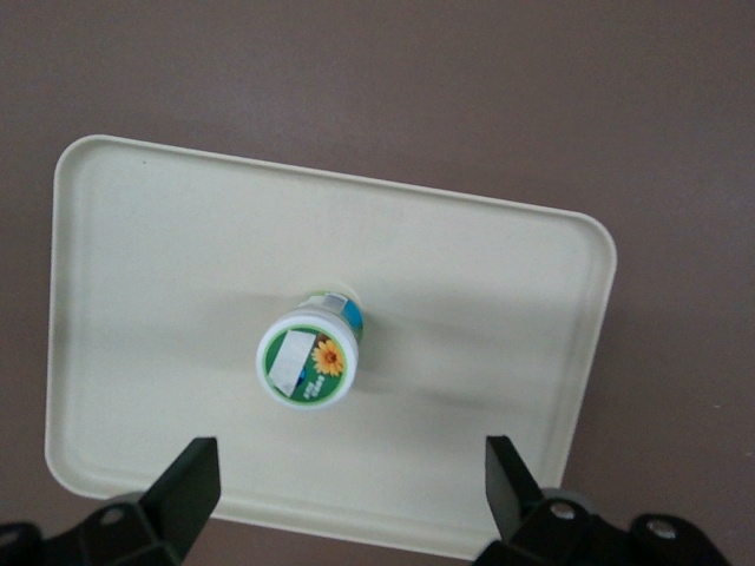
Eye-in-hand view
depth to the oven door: not in this picture
cream tray visible: yes
green gum (x, y): x=307, y=353
